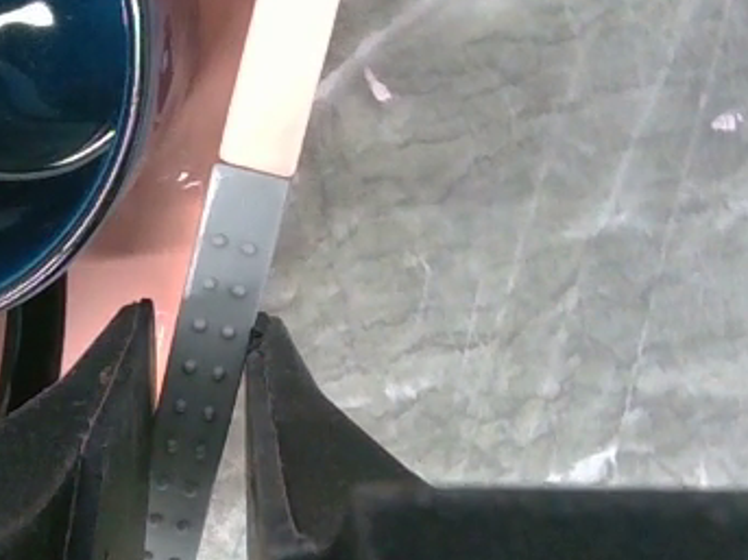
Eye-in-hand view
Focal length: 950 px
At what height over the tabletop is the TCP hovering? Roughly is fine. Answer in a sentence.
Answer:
To bring its tips level with the tabletop, the hand must descend 3in.
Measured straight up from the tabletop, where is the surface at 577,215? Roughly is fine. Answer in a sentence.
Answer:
Relative to the tabletop, the height of the surface at 577,215 is 0in.
